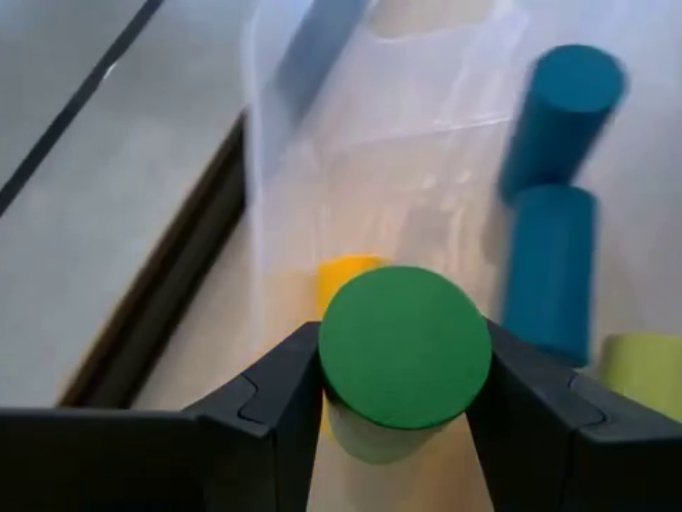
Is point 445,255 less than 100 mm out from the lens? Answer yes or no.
No.
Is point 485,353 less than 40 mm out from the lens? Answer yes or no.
No.
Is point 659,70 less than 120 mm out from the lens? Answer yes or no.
No.
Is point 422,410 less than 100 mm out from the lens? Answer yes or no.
Yes.
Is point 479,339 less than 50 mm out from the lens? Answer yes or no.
No.
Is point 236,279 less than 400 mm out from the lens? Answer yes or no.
Yes.
